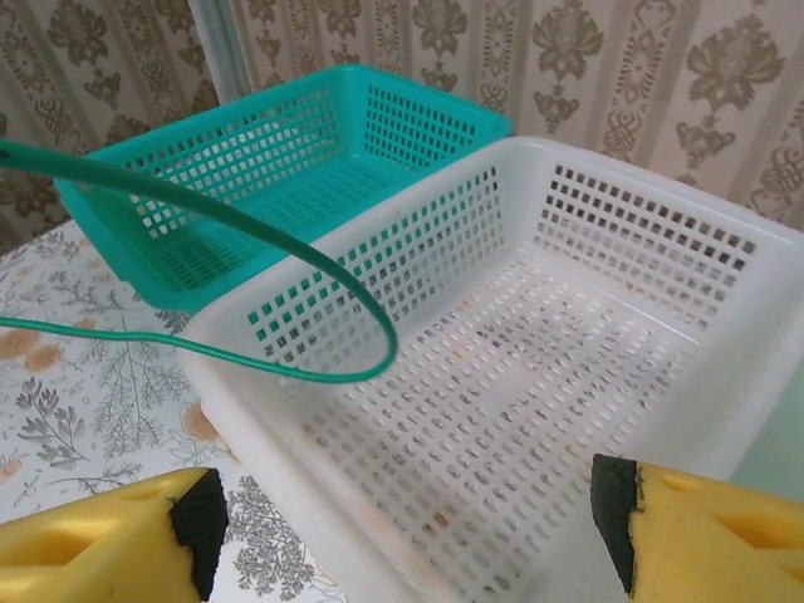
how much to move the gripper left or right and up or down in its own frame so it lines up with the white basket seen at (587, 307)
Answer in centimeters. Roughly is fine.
16 centimeters to the right, then 11 centimeters down
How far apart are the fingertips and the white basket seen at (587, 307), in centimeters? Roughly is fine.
roughly 37 centimeters
